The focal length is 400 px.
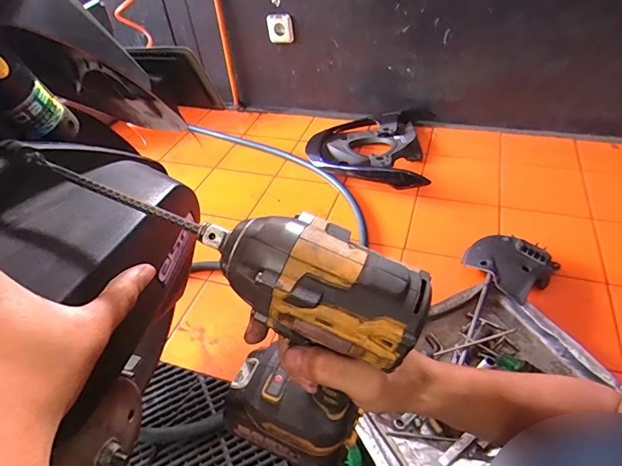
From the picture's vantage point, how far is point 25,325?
0.20 m

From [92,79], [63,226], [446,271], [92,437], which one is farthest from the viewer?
[446,271]

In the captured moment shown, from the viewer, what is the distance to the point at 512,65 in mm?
1114

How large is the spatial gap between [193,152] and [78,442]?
1.03 metres

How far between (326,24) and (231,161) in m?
0.49

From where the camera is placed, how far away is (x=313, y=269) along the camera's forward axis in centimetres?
20.8

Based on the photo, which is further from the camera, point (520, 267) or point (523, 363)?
point (520, 267)

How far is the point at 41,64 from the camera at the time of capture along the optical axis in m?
0.52

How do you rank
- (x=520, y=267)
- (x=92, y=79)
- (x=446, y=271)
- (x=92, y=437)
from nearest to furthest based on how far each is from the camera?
(x=92, y=437) < (x=92, y=79) < (x=520, y=267) < (x=446, y=271)

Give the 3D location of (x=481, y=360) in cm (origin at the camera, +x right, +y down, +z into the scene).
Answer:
(28.5, 21.4, 67.5)

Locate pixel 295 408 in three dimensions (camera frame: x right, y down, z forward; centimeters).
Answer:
(-1.3, 14.0, 32.2)

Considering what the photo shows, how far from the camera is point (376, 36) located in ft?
3.81

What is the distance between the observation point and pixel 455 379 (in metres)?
0.30

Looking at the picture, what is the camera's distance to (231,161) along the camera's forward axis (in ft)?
4.01

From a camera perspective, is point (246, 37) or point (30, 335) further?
point (246, 37)

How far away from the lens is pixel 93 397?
36.9 cm

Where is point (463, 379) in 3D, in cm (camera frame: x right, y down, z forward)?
(11.4, 11.0, 30.2)

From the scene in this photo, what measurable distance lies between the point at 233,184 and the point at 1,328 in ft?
3.24

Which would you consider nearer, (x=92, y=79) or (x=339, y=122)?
(x=92, y=79)

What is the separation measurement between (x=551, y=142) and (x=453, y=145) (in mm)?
256

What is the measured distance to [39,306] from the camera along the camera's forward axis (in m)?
0.21

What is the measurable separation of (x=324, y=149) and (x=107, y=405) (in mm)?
907
